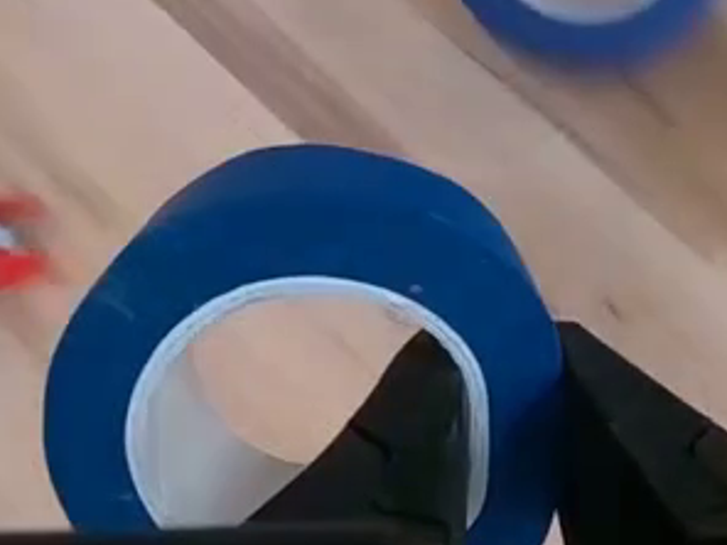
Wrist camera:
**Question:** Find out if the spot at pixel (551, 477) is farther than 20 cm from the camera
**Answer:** No

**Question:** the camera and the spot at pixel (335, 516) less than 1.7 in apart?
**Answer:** No

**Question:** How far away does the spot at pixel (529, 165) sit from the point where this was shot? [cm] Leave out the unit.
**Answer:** 18.6

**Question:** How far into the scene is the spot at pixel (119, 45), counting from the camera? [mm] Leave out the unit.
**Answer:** 221

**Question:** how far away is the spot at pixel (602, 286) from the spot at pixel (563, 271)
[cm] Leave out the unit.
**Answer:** 1.0

